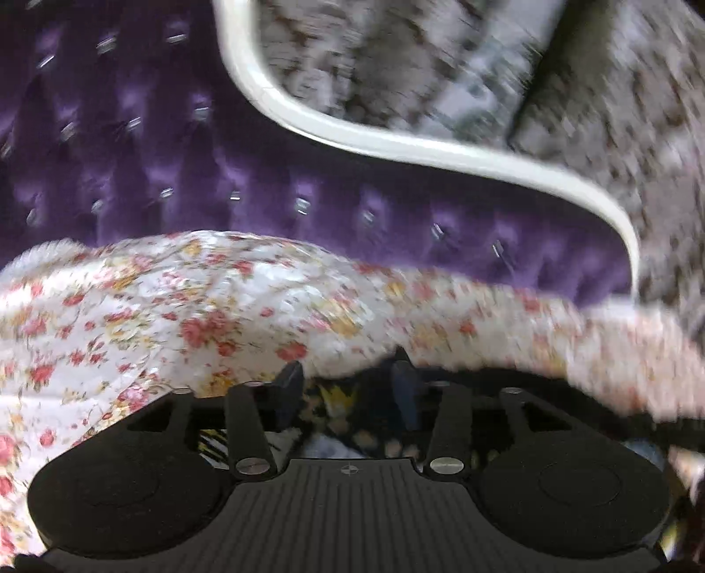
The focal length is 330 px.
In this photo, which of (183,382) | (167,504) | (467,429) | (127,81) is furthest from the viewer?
(127,81)

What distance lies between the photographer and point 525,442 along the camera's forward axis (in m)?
0.060

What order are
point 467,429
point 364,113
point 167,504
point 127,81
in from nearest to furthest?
1. point 167,504
2. point 467,429
3. point 127,81
4. point 364,113

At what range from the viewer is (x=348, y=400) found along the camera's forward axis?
215 millimetres

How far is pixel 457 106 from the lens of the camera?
36.4 centimetres

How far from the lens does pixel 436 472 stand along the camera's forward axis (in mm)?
56

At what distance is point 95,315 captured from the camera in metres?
0.223

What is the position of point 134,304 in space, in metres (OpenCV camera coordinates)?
(-0.191, 0.009, 0.247)

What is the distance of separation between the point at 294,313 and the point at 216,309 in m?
0.070

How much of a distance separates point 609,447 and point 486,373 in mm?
240

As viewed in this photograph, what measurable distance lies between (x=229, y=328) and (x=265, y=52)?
1.196ft

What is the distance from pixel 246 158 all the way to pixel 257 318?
225 millimetres

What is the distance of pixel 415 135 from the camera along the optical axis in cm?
40.6

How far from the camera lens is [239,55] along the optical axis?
331 mm

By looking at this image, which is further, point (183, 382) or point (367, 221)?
point (367, 221)

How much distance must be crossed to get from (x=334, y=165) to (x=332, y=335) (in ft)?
0.766

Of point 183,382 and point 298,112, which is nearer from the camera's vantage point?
point 183,382

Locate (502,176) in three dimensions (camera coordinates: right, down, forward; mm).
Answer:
(215, -164, 403)

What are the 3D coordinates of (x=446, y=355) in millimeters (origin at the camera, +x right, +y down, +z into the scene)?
(89, 55, 288)

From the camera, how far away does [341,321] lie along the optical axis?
0.296 m

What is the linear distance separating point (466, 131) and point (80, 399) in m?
0.501

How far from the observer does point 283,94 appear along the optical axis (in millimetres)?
373
